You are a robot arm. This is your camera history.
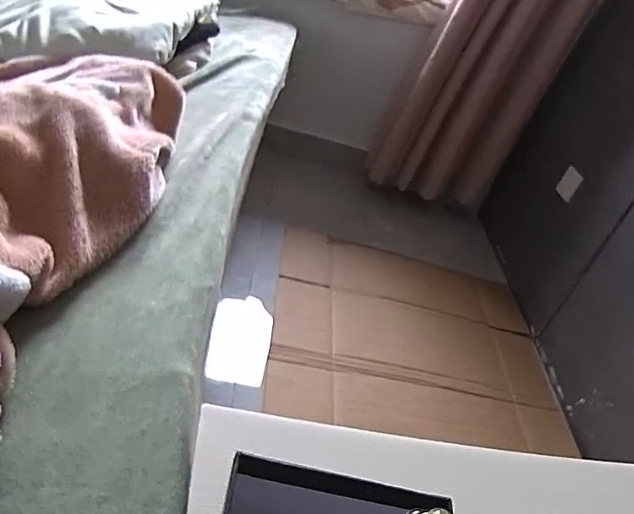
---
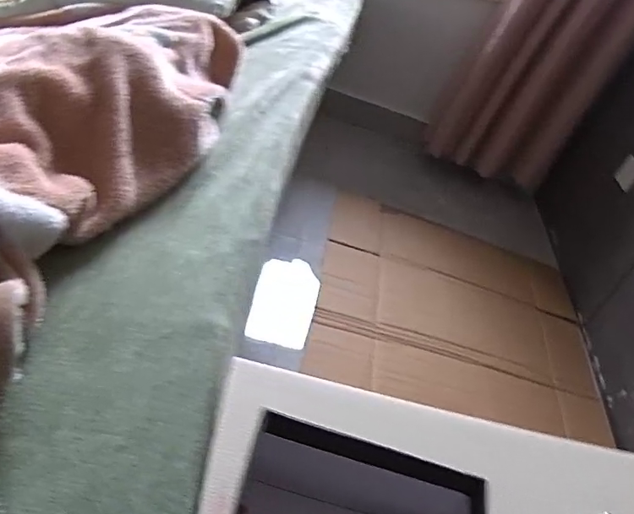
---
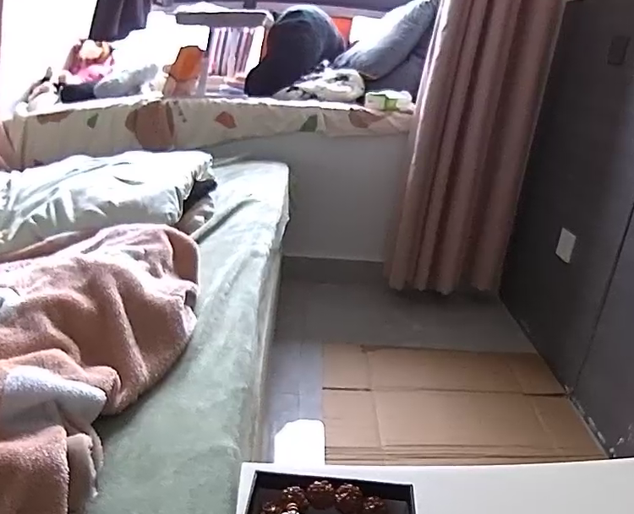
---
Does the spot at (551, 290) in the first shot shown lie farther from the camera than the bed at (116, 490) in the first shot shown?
Yes.
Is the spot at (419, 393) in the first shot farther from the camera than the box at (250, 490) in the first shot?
Yes.
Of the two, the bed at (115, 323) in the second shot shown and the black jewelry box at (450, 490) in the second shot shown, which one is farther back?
bed
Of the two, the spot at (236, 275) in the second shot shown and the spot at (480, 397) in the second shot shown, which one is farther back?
spot at (480, 397) in the second shot shown
